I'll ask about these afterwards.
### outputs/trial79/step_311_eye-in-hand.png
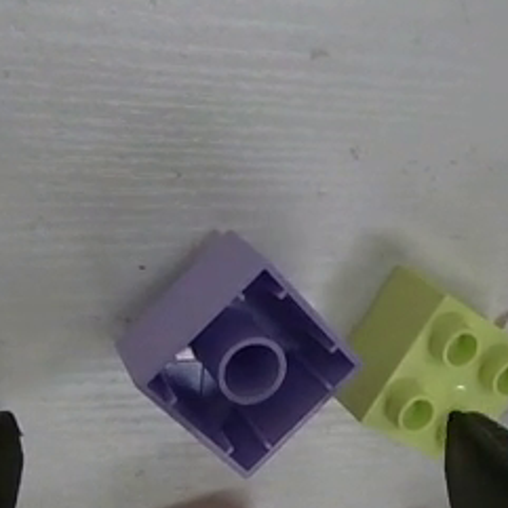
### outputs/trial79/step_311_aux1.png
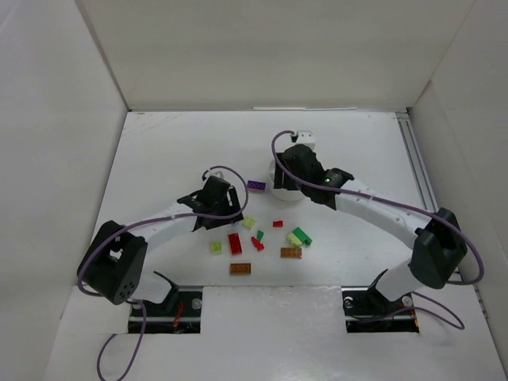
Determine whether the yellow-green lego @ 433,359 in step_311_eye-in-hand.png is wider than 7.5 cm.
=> no
